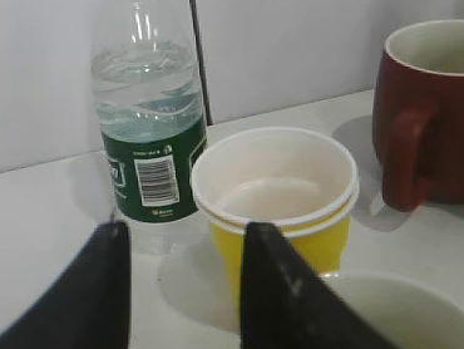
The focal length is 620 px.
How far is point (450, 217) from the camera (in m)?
0.349
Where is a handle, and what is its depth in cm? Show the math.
Position in the image: (404, 186)
Opposite edges: (404, 210), (413, 106)
Apparent size = √((413 − 404)² + (210 − 106)²) = 104 px
Real size ≈ 5.5 cm
Distance from the camera = focal length × real size / apparent size = 620 × 5.5 / 104 = 32.8 cm
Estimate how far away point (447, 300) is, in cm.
19.9
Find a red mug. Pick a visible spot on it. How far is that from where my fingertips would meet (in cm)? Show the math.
Where the fingertips would meet: at (183, 283), depth ≈ 12.0 cm
Red mug: at (454, 109), depth ≈ 32.6 cm
Ahead = object depth − fingertip depth = 32.6 − 12.0 = 20.6 cm
Right of the fingertips ≈ 14.7 cm
Down from the fingertips ≈ -3.1 cm
Total distance = √(ahead² + right² + down²) = √(20.6² + 14.7² + (-3.1)²) = 25.5 cm
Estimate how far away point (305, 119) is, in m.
0.467
